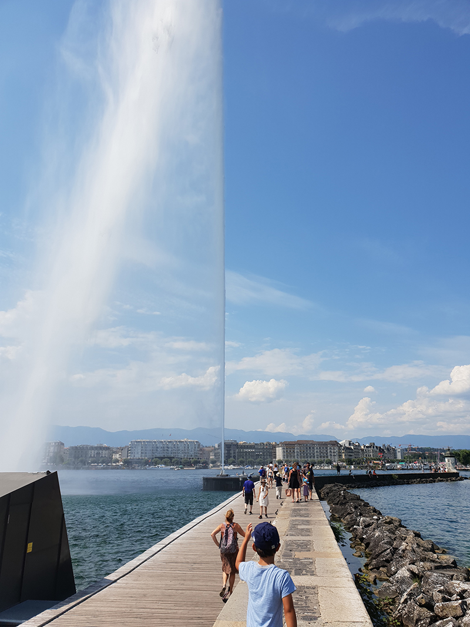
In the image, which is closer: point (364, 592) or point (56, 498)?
point (56, 498)

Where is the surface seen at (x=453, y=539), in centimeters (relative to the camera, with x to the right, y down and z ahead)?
(1287, 1333, 2530)

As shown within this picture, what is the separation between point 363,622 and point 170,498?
49.1 metres

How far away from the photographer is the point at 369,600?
11.9 meters

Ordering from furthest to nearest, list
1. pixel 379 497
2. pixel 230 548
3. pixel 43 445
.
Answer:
pixel 379 497 > pixel 43 445 > pixel 230 548

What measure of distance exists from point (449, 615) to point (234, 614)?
5.48 m

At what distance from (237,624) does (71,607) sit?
381 cm

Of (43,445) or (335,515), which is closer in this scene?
(335,515)

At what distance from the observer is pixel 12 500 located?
30.4 feet

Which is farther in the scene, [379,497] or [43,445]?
[379,497]

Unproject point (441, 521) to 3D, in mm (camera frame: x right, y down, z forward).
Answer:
(15791, 15904, 32812)

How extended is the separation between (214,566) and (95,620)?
4.19m

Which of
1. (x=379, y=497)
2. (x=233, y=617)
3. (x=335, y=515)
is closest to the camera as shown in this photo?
(x=233, y=617)

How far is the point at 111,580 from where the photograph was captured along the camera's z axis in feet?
32.3

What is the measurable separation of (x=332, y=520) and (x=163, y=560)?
21.1m

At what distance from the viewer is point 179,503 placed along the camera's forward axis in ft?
146

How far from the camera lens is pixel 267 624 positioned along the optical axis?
380 cm

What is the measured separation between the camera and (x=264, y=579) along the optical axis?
3912 millimetres

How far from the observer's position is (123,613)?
793cm

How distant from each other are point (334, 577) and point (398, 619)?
2785 millimetres

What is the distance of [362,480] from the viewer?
7281 cm

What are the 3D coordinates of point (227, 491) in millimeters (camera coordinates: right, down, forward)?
(-1033, 25047, 60375)

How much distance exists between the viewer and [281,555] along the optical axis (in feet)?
37.0
